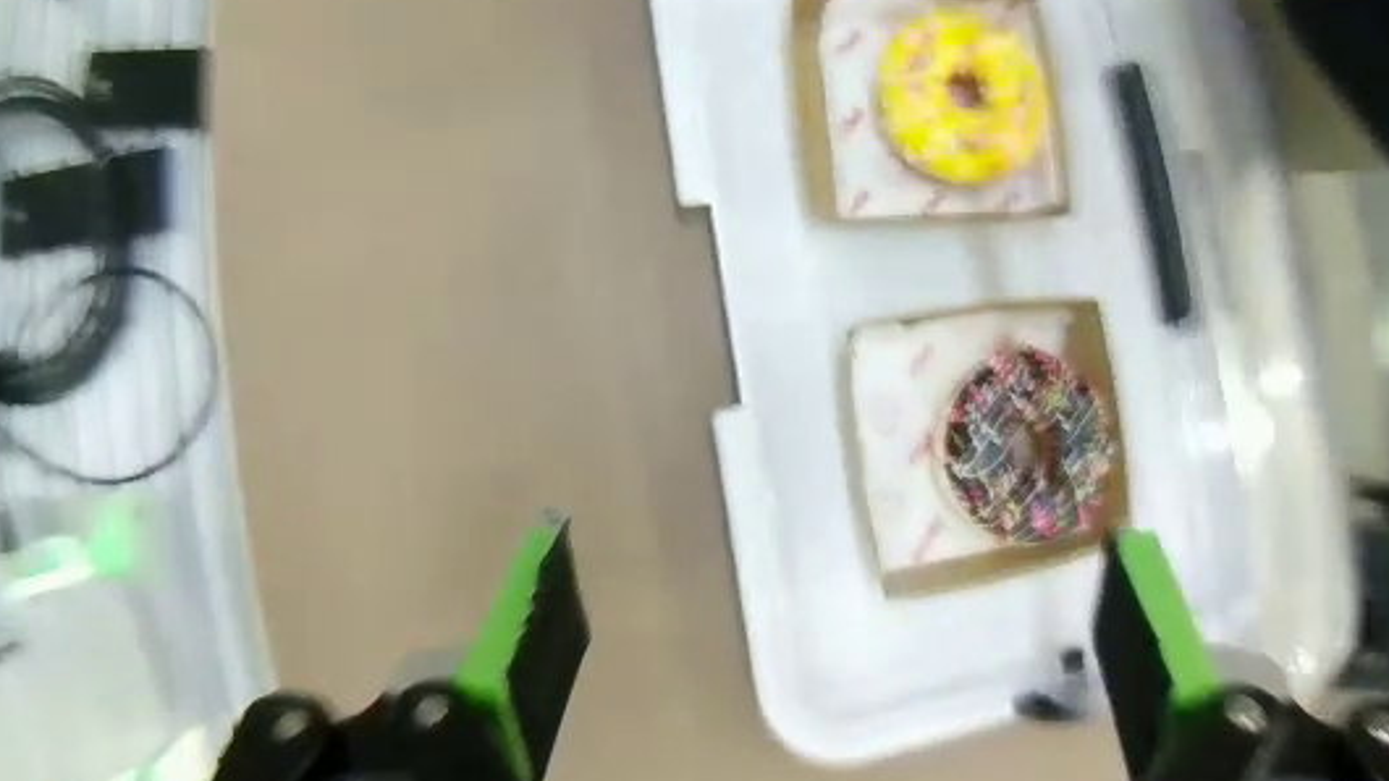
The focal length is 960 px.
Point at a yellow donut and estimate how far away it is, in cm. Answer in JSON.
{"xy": [960, 82], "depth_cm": 48.2}
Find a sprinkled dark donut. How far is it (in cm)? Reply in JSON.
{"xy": [1031, 452], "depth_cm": 45.1}
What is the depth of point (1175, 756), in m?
0.089
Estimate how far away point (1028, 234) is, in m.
0.494
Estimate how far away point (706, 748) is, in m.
0.439
